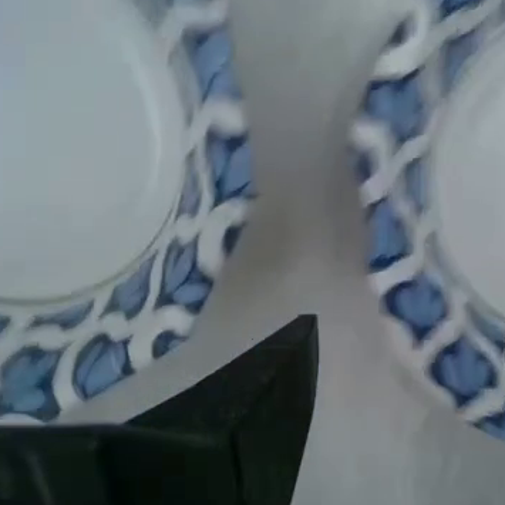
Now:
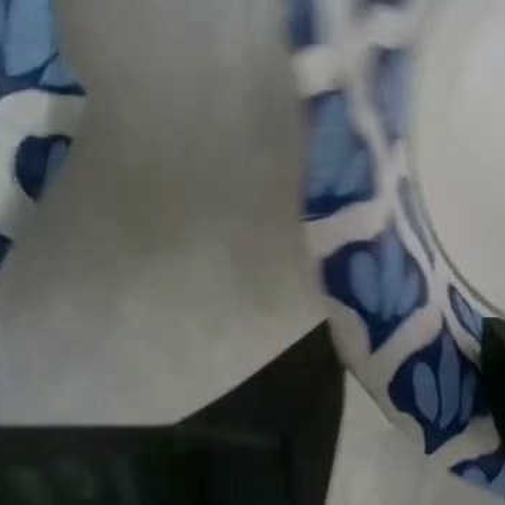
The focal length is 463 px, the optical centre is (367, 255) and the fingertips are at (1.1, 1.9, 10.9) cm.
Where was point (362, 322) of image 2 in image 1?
[408, 330]
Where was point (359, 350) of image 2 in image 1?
[406, 348]
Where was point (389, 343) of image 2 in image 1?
[425, 342]
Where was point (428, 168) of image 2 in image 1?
[450, 219]
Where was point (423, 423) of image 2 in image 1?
[453, 393]
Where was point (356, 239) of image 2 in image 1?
[401, 281]
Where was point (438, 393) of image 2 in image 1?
[461, 372]
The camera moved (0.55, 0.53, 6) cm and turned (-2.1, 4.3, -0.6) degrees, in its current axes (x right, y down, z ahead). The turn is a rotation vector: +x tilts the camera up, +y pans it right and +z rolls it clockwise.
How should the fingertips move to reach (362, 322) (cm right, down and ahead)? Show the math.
Match in image 1: (408, 330)
Lens distortion: small, but there's too little parallax to triangulate reliably
Depth by eye: about 9.7 cm
Right of the camera = (x - centre x) * depth / focal length = (362 - 367) * 9.7 / 463 = -0.1 cm
Down from the camera = (y - centre y) * depth / focal length = (322 - 255) * 9.7 / 463 = 1.4 cm
From the fingertips = (right, down, depth) - fingertips = (-0.1, 1.4, 9.7) - (1.1, 1.9, 10.9) = (-1.2, -0.5, -1.2) cm
Between the fingers? yes
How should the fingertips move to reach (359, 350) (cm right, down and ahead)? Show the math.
Match in image 1: (406, 348)
Lens distortion: small
Without the rotation = (406, 348) rotated by (2.1, -4.3, 0.6) degrees = (370, 330)
Disparity in y = 330 - 350 = -20 px
Pixels from centre = 330 - 255 = 75 px
Depth = (focal length * move down - pixels from centre * move ahead) / disparity = (463 * 0.53 - 75 * 6) / (-20) = (245.39 - 450) / (-20) = -204.61 / (-20) = 10.2 cm
Right of the camera = (x - centre x) * depth / focal length = (359 - 367) * 10.2 / 463 = -0.2 cm
Down from the camera = (y - centre y) * depth / focal length = (350 - 255) * 10.2 / 463 = 2.1 cm
From the fingertips = (right, down, depth) - fingertips = (-0.2, 2.1, 10.2) - (1.1, 1.9, 10.9) = (-1.3, 0.2, -0.7) cm
Between the fingers? yes
